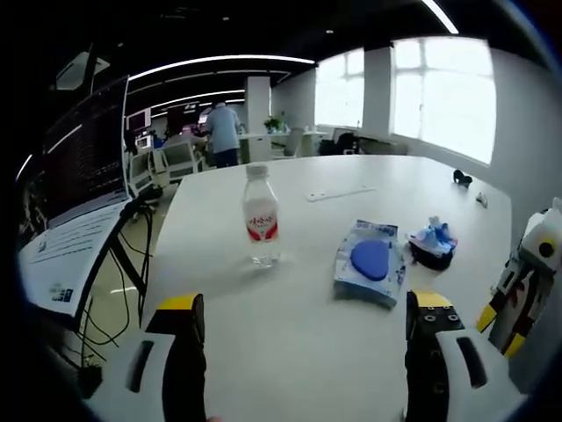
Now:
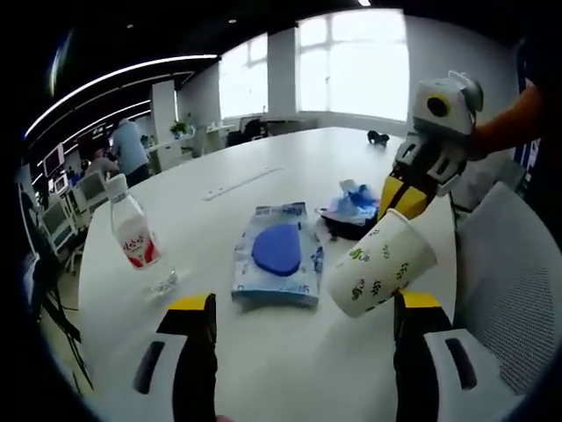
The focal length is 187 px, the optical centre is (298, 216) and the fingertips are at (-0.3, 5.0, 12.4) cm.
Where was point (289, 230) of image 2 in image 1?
[381, 246]
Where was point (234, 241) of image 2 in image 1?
[336, 243]
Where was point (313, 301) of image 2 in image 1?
[392, 304]
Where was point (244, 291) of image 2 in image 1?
[344, 282]
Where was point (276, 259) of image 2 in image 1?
[369, 266]
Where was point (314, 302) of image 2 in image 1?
[393, 305]
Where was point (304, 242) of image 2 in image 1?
[392, 259]
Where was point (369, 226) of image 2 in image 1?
[444, 259]
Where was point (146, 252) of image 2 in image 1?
[268, 231]
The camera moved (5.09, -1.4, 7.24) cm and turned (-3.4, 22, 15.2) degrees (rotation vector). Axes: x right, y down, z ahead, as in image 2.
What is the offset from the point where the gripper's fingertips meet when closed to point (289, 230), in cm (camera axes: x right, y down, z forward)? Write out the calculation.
Match in image 1: (381, 246)
Lens distortion: too large to triangulate
Depth: about 32.0 cm
Right of the camera = (x - centre x) * depth / focal length = (289 - 298) * 32.0 / 187 = -1.5 cm
Down from the camera = (y - centre y) * depth / focal length = (230 - 216) * 32.0 / 187 = 2.4 cm
Offset = (right, down, depth) - fingertips = (-1.5, 2.4, 32.0) - (-0.3, 5.0, 12.4) = (-1.2, -2.6, 19.6) cm
Is that point where the fingertips would close? no
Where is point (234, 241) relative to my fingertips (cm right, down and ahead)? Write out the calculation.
Match in image 1: (336, 243)
Lens distortion: too large to triangulate
Depth: about 31.6 cm
Right of the camera: about -11.5 cm
Down from the camera: about 4.4 cm
Offset = (right, down, depth) - fingertips = (-11.5, 4.4, 31.6) - (-0.3, 5.0, 12.4) = (-11.2, -0.6, 19.2) cm
Is that point where the fingertips would close? no
